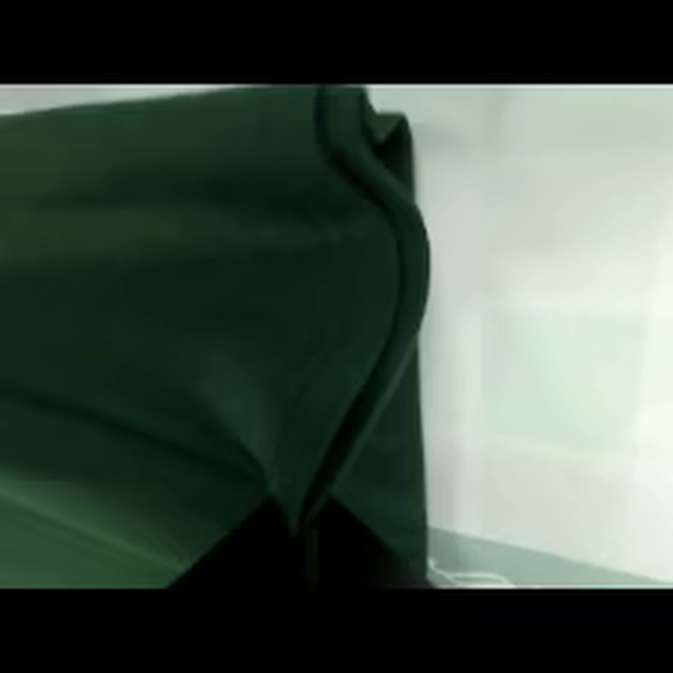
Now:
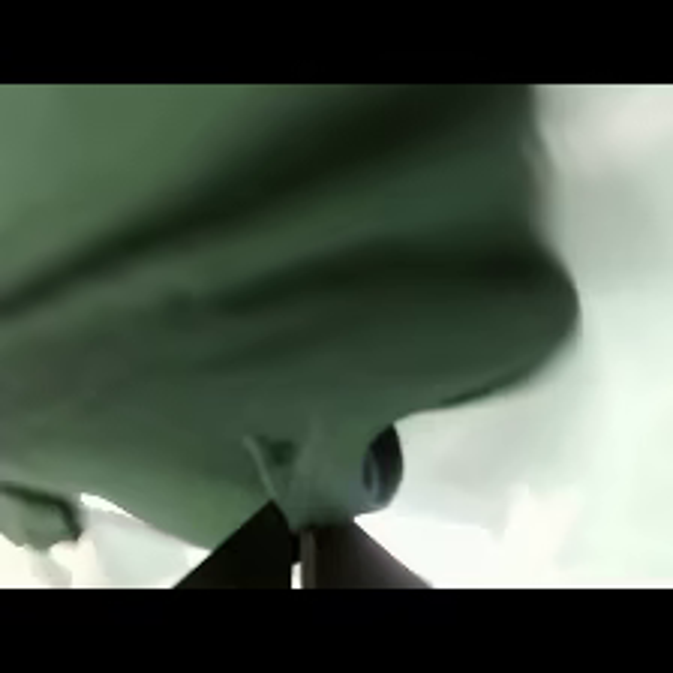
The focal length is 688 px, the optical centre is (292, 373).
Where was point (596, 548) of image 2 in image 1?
out of view
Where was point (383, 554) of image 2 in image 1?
on the gripper
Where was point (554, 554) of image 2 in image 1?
out of view
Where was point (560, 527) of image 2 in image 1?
out of view
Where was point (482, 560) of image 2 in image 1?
out of view
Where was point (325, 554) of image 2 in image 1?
on the gripper
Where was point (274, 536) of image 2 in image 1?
on the gripper
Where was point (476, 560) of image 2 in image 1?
out of view
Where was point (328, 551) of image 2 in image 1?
on the gripper
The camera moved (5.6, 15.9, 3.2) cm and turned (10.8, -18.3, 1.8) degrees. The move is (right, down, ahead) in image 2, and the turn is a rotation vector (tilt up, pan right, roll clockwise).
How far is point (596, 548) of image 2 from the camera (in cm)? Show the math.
In image 1: out of view, so can't triangulate
Depth by eye ≈ 21.5 cm
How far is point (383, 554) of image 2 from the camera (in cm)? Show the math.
In image 1: it moves with the camera, so can't triangulate
Depth by eye ≈ 14.7 cm
